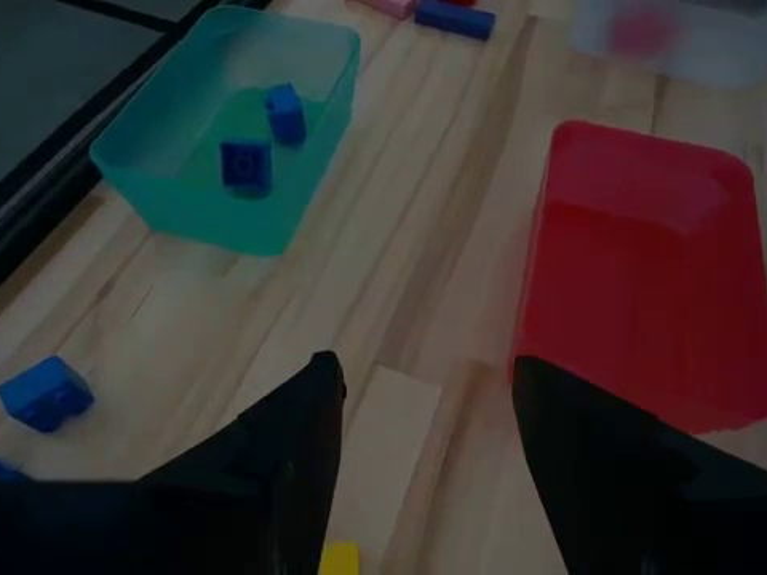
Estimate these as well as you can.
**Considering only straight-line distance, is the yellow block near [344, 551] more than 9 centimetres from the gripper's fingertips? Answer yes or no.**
Yes

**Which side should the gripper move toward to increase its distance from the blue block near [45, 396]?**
Right

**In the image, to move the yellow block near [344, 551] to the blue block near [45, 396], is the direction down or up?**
Up

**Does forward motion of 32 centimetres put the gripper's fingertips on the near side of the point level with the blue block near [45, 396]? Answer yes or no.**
No

